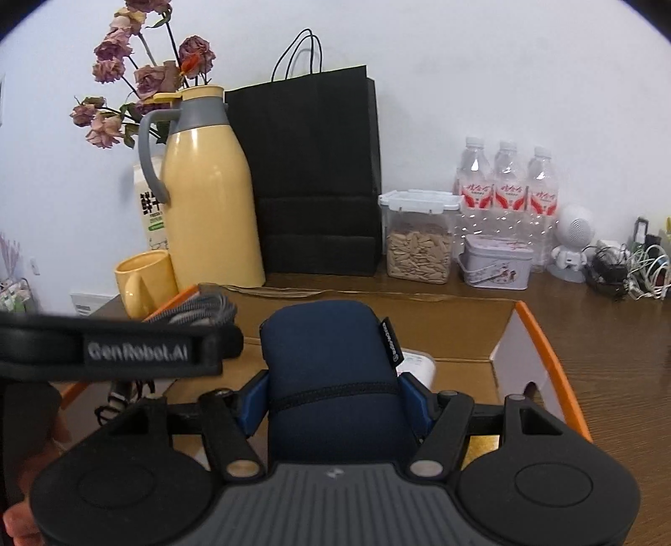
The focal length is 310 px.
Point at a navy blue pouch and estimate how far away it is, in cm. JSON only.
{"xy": [334, 397], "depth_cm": 11.7}
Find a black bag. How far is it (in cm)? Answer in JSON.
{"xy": [306, 133], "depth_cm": 42.0}
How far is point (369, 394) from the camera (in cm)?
11.8
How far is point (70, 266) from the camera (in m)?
0.873
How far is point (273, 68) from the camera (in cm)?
46.4
